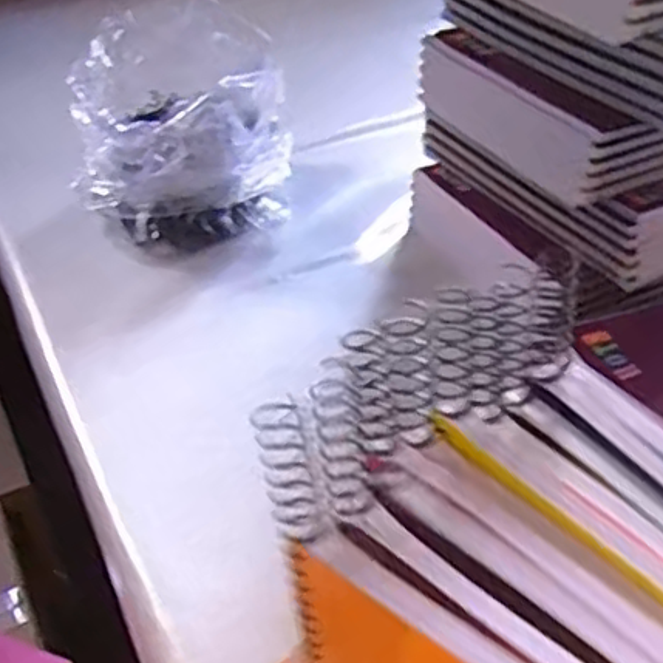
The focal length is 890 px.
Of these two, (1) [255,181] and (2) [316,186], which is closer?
(1) [255,181]

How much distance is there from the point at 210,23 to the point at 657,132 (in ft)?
1.460

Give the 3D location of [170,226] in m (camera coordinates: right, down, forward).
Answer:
(-0.138, -0.091, 0.761)

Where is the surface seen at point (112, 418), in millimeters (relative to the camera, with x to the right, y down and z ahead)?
(-170, 67, 693)

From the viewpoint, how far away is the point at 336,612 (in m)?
0.379

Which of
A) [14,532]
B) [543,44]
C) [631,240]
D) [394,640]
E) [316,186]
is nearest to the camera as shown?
[394,640]

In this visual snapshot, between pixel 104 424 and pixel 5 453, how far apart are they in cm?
60.3

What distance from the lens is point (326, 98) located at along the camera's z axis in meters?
1.333

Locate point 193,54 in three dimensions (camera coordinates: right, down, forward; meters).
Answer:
(-0.130, -0.261, 0.832)

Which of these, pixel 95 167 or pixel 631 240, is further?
pixel 95 167

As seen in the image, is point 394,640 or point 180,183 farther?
point 180,183

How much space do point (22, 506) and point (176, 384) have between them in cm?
50.8

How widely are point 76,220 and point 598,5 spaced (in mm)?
488

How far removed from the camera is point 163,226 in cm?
76.1

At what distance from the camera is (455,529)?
225mm

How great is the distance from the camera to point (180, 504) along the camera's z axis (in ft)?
2.354

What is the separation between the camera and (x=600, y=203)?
1.954 ft

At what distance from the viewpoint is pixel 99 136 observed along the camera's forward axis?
0.733m

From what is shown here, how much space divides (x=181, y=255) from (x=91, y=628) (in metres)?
0.619

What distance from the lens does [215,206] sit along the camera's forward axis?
764 millimetres

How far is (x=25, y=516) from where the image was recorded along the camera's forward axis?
1.117 m

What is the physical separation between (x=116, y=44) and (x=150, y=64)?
35 millimetres

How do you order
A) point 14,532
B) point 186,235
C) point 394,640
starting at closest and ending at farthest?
point 394,640 < point 186,235 < point 14,532
